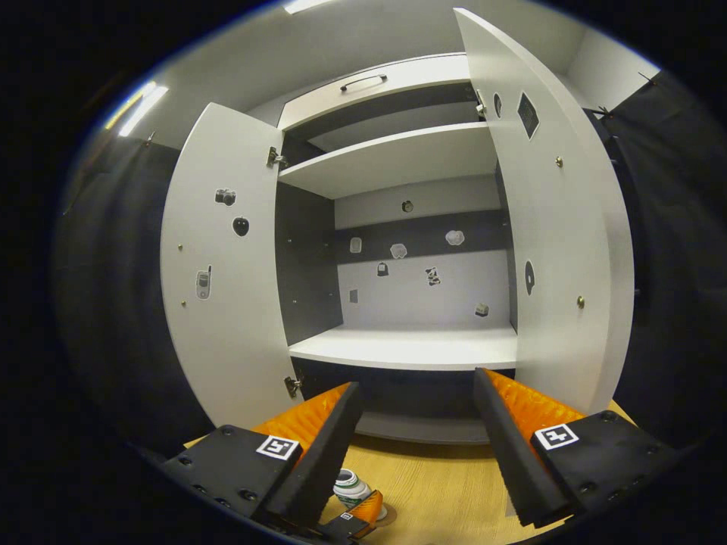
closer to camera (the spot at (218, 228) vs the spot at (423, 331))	spot at (218, 228)
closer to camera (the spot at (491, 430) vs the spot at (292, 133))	spot at (491, 430)
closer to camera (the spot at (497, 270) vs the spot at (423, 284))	spot at (497, 270)
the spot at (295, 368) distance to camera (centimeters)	52.2
